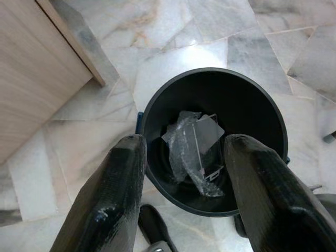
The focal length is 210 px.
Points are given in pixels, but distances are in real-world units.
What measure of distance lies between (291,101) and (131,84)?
53.2 centimetres

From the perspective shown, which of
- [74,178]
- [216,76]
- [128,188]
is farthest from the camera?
[74,178]

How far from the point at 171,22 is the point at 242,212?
78.3 cm

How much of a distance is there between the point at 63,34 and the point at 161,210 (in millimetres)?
508

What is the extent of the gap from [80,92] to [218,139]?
17.95 inches

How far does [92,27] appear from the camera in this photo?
2.419ft

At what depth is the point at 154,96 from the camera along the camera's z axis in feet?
1.31

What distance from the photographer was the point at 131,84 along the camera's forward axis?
0.71 metres

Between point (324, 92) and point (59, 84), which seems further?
point (324, 92)

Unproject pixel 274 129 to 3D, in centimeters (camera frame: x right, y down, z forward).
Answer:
(21.4, 0.9, 44.0)

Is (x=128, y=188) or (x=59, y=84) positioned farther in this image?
(x=59, y=84)

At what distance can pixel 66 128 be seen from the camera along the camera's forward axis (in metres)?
0.66

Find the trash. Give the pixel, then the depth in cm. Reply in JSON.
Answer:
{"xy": [195, 150], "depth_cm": 57.2}

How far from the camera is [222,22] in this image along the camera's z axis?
77.0 centimetres

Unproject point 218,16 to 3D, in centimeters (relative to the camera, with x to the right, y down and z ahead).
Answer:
(17.5, -39.6, 77.5)

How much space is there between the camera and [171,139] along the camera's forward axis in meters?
0.56

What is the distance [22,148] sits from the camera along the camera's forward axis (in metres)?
0.65

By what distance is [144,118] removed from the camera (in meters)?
0.40
